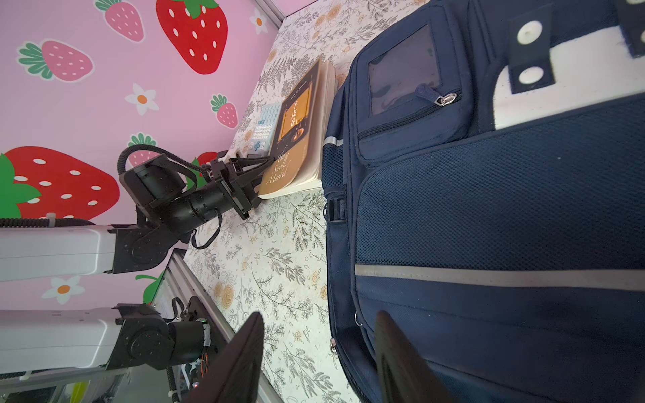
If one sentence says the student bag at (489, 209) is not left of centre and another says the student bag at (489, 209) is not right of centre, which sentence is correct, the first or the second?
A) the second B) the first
B
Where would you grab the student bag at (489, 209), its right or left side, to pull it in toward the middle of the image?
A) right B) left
B
